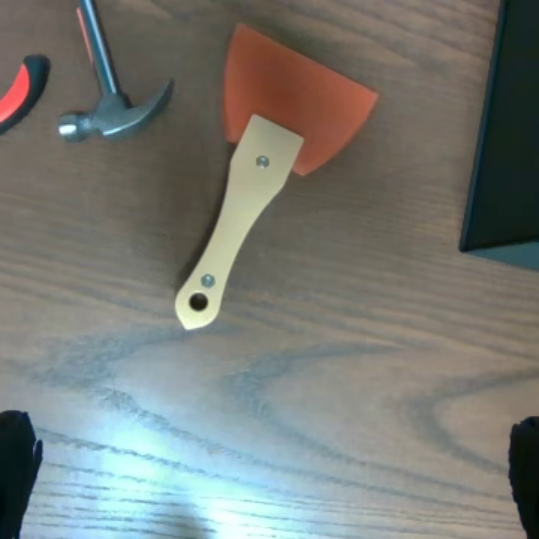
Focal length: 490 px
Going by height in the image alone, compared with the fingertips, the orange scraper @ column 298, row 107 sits higher.
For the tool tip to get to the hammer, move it 8.9 cm left, 2.8 cm up and 21.2 cm forward.
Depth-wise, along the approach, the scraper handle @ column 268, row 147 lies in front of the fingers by 21.3 cm.
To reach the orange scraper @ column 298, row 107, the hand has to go right.
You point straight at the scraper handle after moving 0.3 cm left and 1.2 cm up.
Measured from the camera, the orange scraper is 29.3 cm away.
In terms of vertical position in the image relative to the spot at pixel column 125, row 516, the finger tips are further up.
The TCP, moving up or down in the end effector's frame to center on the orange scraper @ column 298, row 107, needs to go 3.2 cm up.
